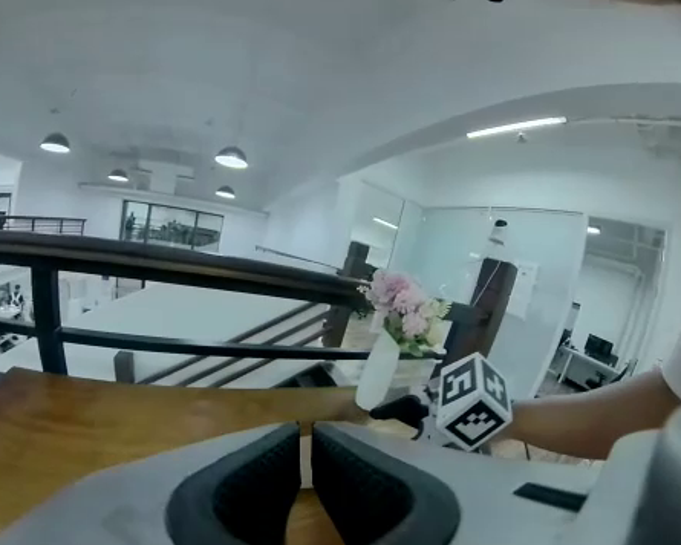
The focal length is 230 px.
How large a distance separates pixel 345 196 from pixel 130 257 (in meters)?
3.11

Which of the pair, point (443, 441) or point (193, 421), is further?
point (193, 421)

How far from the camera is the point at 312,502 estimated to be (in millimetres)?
237

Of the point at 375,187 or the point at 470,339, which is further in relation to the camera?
the point at 375,187

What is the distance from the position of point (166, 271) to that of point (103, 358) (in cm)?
193.1

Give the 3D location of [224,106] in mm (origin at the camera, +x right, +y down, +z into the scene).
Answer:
(-1678, -2680, 3038)

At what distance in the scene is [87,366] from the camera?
1161mm

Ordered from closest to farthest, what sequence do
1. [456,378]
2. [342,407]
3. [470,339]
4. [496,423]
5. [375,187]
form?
[496,423]
[456,378]
[342,407]
[470,339]
[375,187]

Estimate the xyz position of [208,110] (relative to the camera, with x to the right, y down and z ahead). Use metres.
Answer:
(-1.980, -2.714, 3.088)

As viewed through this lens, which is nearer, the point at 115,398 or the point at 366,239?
the point at 115,398

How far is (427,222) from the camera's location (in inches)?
153.70

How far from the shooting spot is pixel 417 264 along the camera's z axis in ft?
12.83

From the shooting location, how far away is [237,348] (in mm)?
535

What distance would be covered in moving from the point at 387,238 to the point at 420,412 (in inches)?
143.43

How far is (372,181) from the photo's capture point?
3444mm

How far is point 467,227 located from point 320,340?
262.3cm

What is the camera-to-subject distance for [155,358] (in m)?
1.51

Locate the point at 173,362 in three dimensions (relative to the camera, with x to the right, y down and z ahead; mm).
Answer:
(-1426, 744, 1576)

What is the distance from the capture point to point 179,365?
5.161 ft

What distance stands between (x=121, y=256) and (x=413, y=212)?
4.04 metres

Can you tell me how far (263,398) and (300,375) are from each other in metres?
1.75

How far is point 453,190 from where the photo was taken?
355.3 centimetres

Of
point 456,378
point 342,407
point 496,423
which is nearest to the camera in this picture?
point 496,423
